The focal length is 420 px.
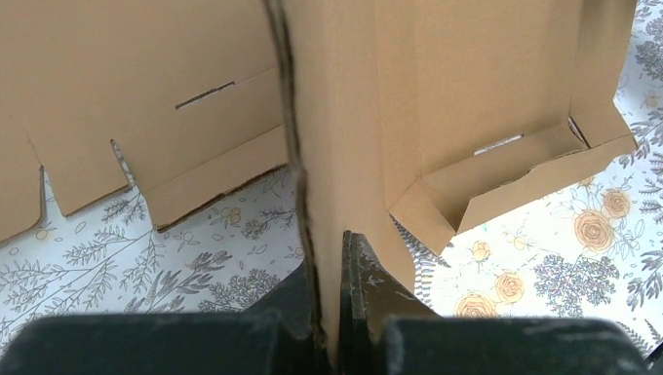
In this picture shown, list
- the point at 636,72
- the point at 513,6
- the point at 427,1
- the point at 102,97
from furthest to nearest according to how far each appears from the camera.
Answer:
the point at 636,72 → the point at 102,97 → the point at 513,6 → the point at 427,1

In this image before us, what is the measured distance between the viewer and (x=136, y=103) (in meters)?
0.394

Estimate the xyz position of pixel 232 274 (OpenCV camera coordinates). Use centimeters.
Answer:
(-8.1, 7.1, 34.9)

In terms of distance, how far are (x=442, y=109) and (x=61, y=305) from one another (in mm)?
341

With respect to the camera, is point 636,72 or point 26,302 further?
point 636,72

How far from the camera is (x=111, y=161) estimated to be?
0.371 meters

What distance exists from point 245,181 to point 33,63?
23.5 cm

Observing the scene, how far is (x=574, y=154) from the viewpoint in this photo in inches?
14.22

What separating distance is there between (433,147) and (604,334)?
348 mm

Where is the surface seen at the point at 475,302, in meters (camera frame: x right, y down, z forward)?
(0.124, 0.099, 0.353)

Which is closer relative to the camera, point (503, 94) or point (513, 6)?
point (513, 6)

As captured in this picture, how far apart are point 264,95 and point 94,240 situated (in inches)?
7.59

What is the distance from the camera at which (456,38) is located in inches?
12.42

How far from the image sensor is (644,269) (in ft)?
1.223

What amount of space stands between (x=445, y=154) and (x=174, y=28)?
295 millimetres

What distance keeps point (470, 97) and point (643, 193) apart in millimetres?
214

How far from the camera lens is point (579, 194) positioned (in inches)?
15.54

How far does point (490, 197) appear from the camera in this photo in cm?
34.3

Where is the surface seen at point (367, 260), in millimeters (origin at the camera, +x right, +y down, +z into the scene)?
(10, 19, 111)

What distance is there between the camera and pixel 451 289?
0.356 m

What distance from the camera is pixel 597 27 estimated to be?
0.364 meters

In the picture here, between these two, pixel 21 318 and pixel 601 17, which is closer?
pixel 21 318

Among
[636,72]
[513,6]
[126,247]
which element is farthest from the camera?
[636,72]
